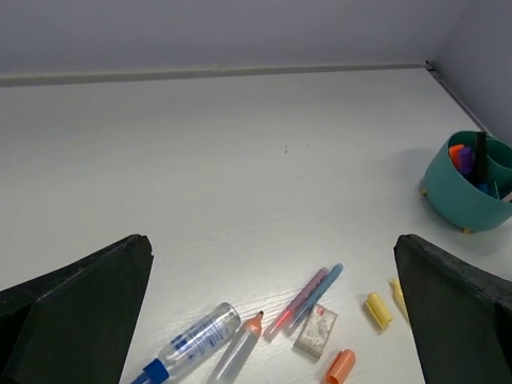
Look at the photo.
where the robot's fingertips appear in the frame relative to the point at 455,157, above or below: below
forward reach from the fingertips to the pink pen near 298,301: 5 in
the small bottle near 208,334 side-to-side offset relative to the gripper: 3 in to the left
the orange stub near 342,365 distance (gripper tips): 14 in
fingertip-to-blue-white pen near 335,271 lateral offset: 3 in to the right
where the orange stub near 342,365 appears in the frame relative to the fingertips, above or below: below
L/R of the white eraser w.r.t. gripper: right
